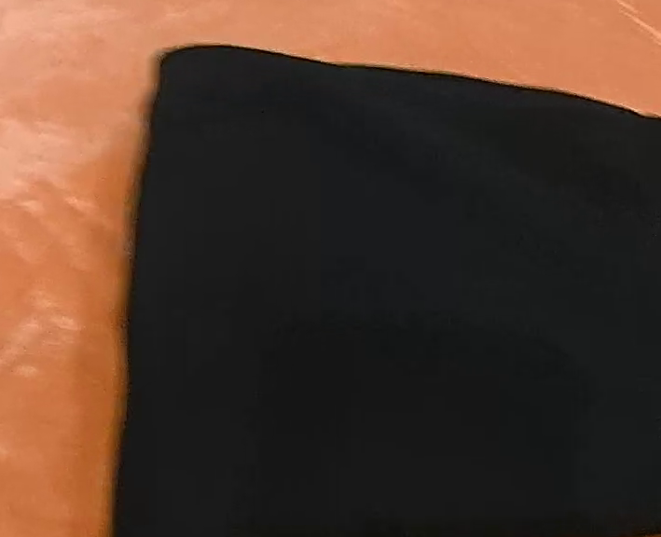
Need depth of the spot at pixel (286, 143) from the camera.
24.0cm
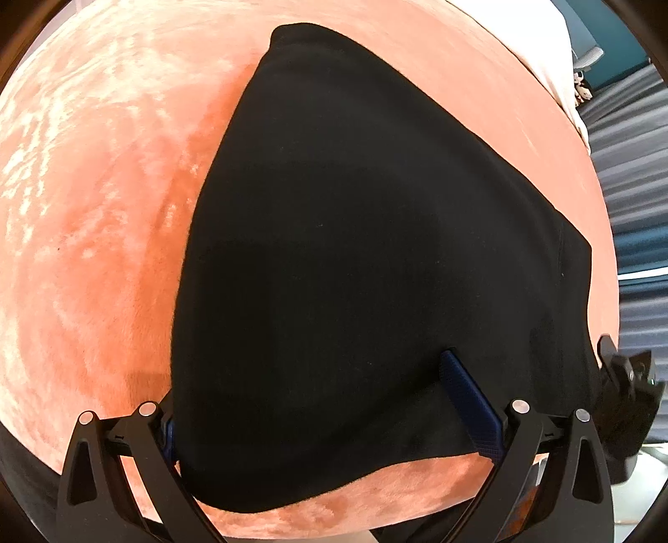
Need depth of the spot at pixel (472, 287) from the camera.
12.9cm
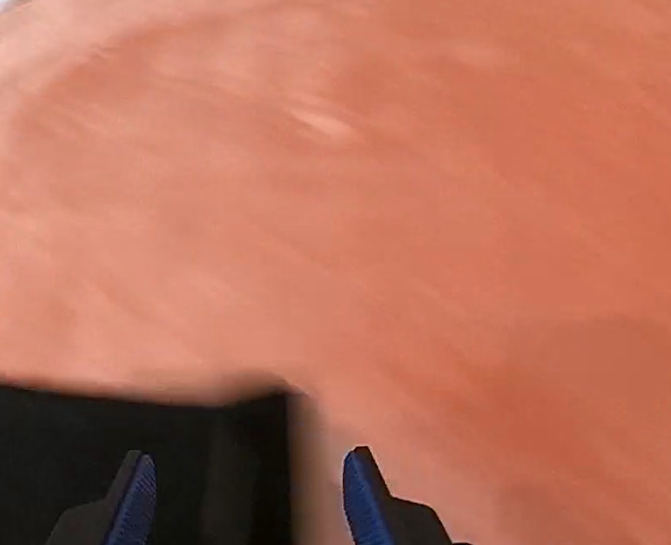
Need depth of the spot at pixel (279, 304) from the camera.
25.3cm
